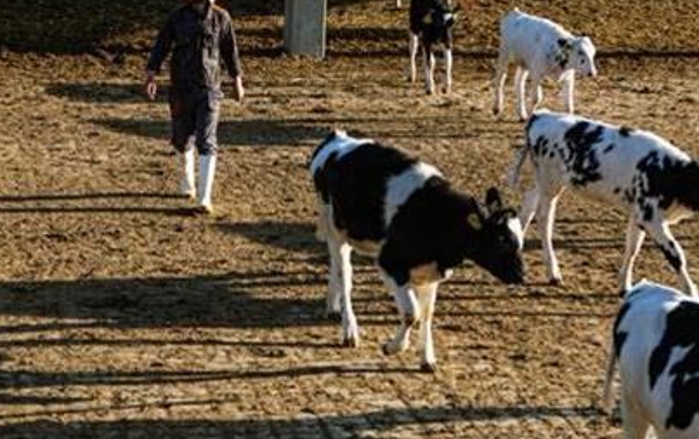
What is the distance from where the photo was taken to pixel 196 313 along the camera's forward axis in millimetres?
14465

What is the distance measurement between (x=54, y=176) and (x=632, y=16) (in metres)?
11.6

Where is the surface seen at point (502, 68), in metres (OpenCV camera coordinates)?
(1.67, -1.65, 22.08)

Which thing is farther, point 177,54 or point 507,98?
point 507,98

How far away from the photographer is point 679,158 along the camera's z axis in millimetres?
14986

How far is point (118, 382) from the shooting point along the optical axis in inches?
502

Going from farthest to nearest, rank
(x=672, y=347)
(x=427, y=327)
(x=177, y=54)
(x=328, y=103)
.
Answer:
(x=328, y=103) > (x=177, y=54) > (x=427, y=327) > (x=672, y=347)

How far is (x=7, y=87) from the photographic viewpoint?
75.6 ft

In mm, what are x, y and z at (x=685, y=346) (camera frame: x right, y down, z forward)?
(1662, 628, 9995)

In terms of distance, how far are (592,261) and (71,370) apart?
505 centimetres

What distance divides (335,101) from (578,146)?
769cm

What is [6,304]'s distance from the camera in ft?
47.6

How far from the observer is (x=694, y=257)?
16.4m

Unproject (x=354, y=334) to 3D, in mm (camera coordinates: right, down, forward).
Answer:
(36, 793, 13860)

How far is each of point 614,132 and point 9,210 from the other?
5.37 m

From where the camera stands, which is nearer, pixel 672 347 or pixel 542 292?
pixel 672 347

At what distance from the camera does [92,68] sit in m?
24.4

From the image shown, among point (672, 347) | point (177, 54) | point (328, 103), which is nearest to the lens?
point (672, 347)

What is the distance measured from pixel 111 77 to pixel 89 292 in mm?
9316

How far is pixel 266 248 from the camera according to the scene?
16.3 metres

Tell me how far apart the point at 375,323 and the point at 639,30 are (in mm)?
13702

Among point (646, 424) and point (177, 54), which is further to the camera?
point (177, 54)

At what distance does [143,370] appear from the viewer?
13.0 meters
